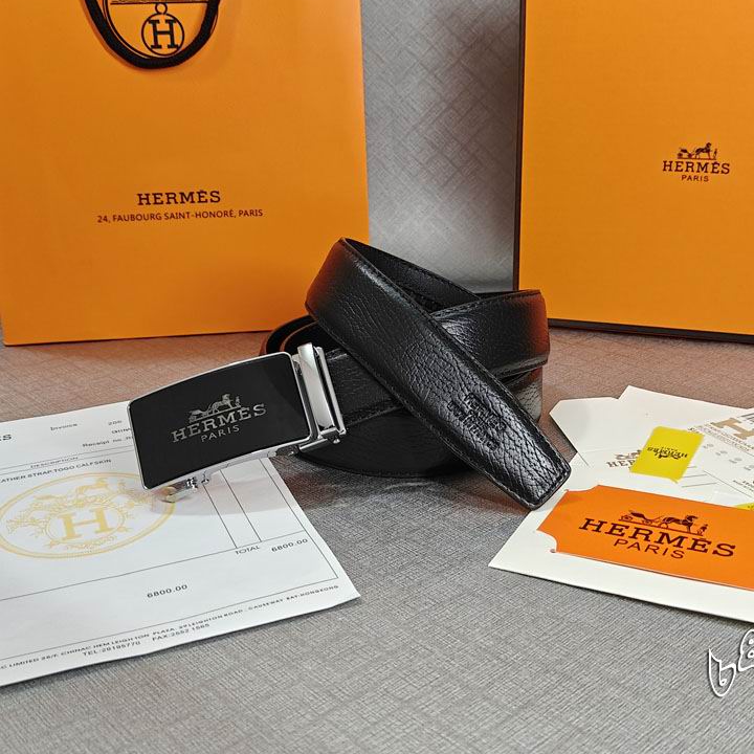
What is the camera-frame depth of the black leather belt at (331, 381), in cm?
45.7
